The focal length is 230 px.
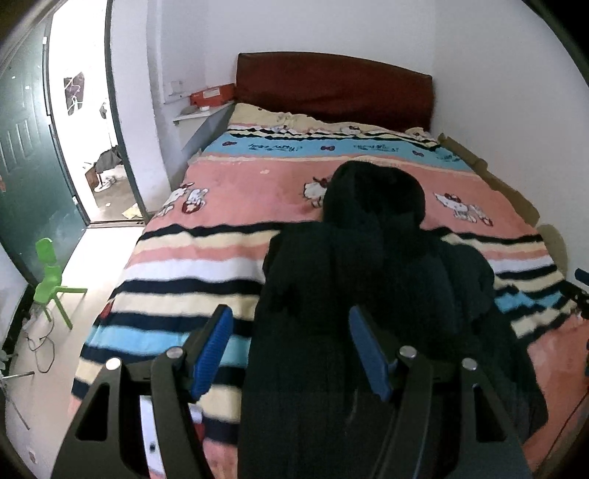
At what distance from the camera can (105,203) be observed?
5.417ft

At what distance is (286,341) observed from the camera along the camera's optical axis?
0.308 meters

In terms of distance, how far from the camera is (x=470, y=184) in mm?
854

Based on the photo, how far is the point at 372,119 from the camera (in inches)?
54.38

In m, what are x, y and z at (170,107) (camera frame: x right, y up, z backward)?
(-0.701, 0.819, -0.987)

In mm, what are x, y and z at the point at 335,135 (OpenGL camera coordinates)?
(261, 667, -1199)

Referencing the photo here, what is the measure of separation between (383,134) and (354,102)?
1.121ft

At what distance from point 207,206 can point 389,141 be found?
44.30 inches

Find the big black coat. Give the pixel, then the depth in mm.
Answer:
(368, 294), 342 mm

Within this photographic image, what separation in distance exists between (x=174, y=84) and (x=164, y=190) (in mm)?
659

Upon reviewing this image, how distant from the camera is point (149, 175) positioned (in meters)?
1.106

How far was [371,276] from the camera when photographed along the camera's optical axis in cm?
36.0

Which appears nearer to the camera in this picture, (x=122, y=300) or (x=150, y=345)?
(x=150, y=345)

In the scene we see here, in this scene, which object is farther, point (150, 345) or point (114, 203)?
point (114, 203)

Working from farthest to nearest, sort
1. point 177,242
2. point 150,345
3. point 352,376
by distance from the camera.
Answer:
point 177,242, point 150,345, point 352,376

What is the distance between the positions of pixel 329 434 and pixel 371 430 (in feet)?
0.160

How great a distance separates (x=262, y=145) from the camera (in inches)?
42.29

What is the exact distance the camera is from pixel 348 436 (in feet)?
0.604

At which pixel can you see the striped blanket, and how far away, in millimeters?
(191, 272), 434 millimeters
